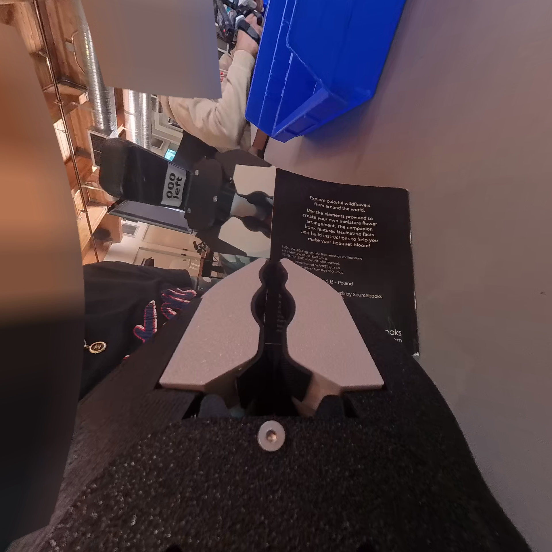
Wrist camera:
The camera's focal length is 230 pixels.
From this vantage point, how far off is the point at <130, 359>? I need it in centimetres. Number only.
7.0
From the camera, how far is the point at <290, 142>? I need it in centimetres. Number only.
46.7
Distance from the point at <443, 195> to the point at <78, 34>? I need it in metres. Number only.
5.531
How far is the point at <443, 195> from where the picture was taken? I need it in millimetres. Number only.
150
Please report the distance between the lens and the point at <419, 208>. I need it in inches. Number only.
6.5
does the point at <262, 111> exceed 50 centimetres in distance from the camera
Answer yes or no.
No.
